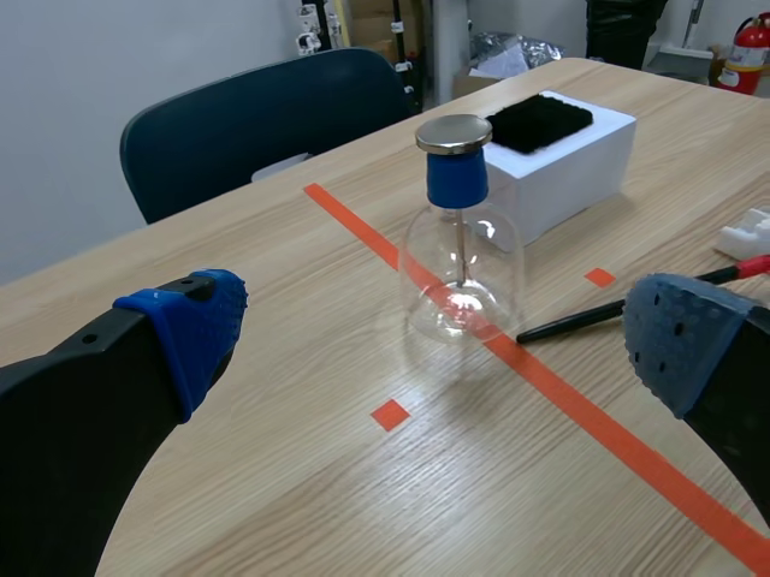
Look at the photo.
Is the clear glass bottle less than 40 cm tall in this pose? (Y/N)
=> Y
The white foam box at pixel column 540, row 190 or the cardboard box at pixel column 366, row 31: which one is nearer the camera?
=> The white foam box
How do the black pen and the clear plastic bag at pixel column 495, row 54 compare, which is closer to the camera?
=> The black pen
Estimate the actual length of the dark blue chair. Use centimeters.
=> 42.6 cm
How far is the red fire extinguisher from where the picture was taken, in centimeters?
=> 219.1 cm
